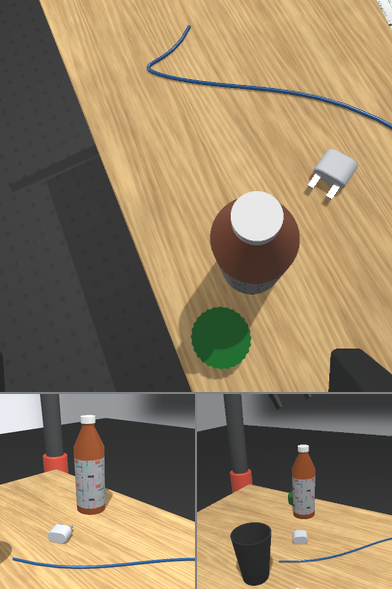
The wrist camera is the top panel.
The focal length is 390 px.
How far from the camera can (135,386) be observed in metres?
0.977

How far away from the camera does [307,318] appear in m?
0.400

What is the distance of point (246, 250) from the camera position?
252mm

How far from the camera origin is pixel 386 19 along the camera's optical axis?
0.494 m

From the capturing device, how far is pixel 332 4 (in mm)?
510

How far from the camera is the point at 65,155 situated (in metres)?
1.208

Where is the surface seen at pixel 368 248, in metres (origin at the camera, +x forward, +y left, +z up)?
(0.415, -0.179, -0.056)

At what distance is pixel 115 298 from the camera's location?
3.453ft

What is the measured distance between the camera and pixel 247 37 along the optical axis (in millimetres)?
511

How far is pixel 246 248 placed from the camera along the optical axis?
250mm

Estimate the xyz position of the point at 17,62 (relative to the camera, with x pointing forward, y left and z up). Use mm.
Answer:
(1340, 618, 461)
